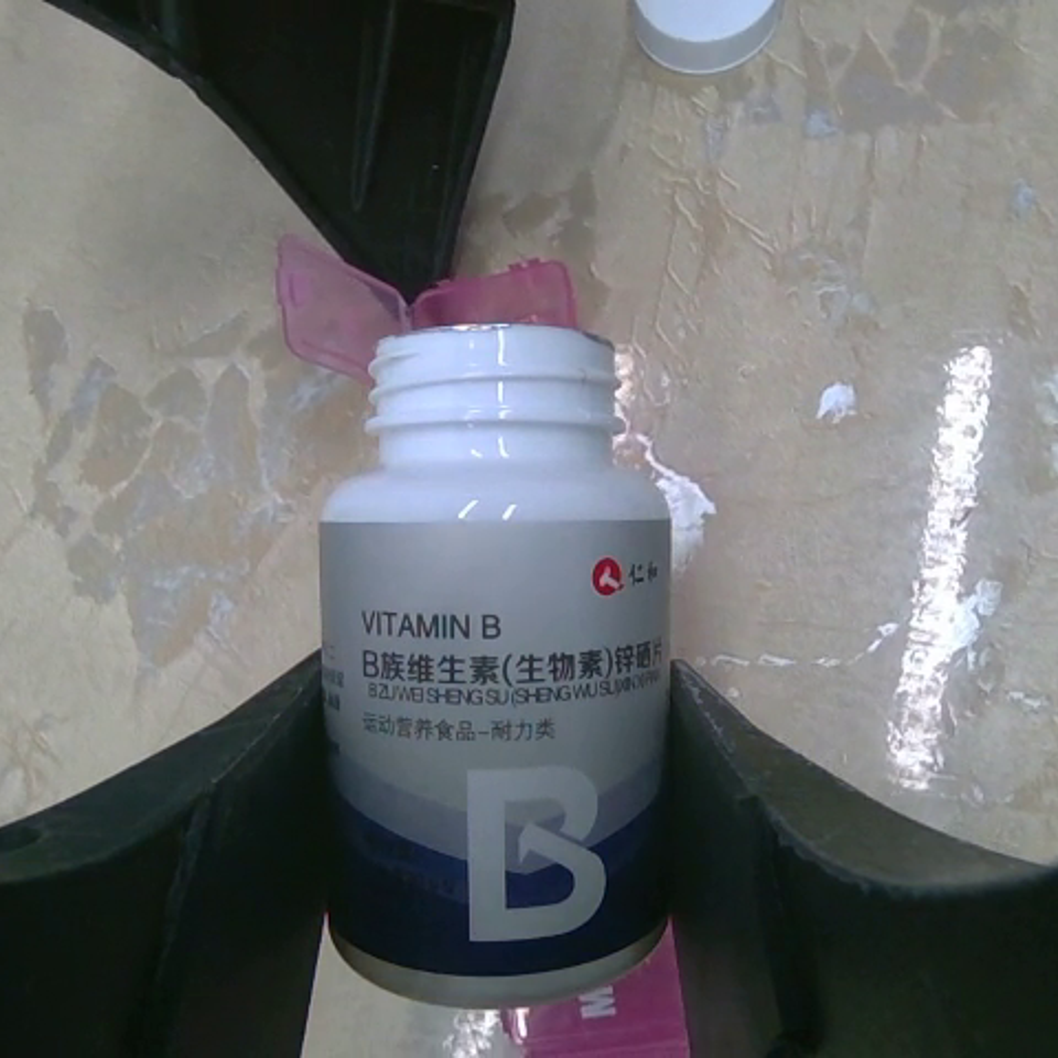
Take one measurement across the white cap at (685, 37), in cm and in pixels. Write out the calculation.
Actual span ≈ 3.6 cm
Opposite edges: (638, 37), (770, 37)
Span in pixels = 770 − 638 = 132 px
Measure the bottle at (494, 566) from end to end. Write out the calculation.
Actual span ≈ 8.6 cm
Opposite edges: (494, 325), (494, 1006)
Span in pixels = 1006 − 325 = 681 px
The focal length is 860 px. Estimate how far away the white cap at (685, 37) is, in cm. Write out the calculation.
Depth = focal length × actual span ÷ span in pixels = 860 × 3.6 ÷ 132 = 23.5 cm
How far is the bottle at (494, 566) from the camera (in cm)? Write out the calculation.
Depth = focal length × actual span ÷ span in pixels = 860 × 8.6 ÷ 681 = 10.9 cm
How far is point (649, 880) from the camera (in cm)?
11.6
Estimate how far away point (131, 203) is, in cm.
25.3
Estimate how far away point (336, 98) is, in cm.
17.8
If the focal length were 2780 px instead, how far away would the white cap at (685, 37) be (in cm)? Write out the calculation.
Depth = focal length × actual span ÷ span in pixels = 2780 × 3.6 ÷ 132 = 75.8 cm
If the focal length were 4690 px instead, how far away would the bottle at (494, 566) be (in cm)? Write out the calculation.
Depth = focal length × actual span ÷ span in pixels = 4690 × 8.6 ÷ 681 = 59.2 cm
